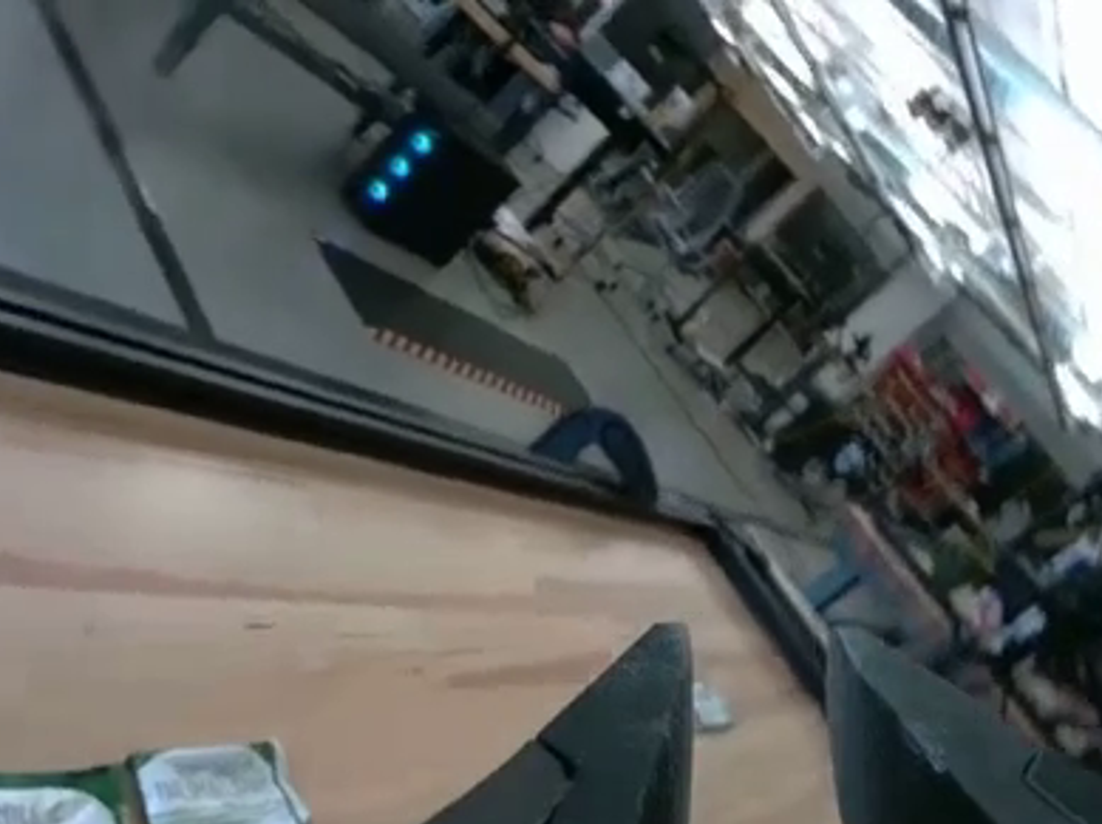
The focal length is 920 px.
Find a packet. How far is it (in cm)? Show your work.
Location: (216, 794)
Edges: (142, 806), (291, 787)
Size in pixels = √((291 - 142)² + (806 - 787)²) = 150 px
Physical size ≈ 4.6 cm
Distance from the camera = focal length × physical size / size in pixels = 920 × 4.6 / 150 = 28.2 cm
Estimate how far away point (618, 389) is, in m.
4.029
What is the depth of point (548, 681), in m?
0.462
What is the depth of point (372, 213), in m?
3.383
